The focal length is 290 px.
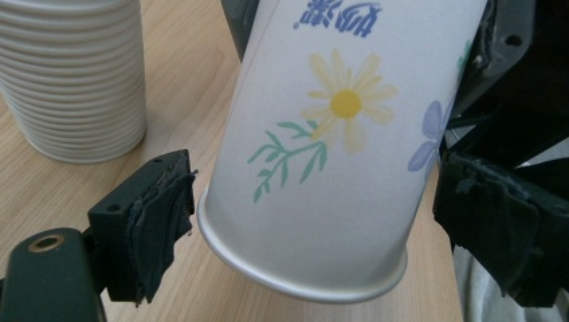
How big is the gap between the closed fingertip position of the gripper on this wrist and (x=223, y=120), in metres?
0.149

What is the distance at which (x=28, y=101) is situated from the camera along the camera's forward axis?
145 millimetres

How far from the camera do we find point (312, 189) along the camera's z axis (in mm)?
65

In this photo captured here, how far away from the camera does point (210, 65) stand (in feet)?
0.918

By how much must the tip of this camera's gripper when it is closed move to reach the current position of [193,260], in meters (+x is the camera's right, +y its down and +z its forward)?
(-0.063, 0.056, 0.058)

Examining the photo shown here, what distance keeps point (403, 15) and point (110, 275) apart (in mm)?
88

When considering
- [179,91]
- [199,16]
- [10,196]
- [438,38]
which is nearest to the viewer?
[438,38]

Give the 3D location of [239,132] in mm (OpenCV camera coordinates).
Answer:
(-11, -7, 73)

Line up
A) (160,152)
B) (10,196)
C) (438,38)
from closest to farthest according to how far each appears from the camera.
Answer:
(438,38), (10,196), (160,152)

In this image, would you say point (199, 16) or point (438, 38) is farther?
point (199, 16)

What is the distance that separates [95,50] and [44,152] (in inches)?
3.44

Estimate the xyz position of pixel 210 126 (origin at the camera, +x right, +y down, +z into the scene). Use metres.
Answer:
(-0.060, -0.027, 0.234)

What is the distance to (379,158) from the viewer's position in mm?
64

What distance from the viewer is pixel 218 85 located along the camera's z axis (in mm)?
266

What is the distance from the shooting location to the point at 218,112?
0.807 ft

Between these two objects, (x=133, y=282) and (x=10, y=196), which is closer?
(x=133, y=282)

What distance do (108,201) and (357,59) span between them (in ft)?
0.209

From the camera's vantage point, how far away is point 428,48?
6.2cm

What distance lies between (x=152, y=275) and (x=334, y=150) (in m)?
0.057

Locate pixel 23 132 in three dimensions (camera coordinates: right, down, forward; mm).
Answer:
(-157, -17, 174)

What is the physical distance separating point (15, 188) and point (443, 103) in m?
0.213

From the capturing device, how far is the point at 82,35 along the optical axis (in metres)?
0.124

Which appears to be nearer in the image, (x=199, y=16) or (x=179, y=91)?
(x=179, y=91)

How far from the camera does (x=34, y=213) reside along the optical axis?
15.8 cm

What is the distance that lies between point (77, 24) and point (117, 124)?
2.56 inches

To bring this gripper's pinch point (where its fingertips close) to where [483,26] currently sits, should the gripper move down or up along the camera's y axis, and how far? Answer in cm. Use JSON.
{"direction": "up", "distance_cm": 3.3}

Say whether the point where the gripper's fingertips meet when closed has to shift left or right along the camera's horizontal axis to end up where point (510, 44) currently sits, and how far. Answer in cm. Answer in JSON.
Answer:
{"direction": "right", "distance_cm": 4.2}
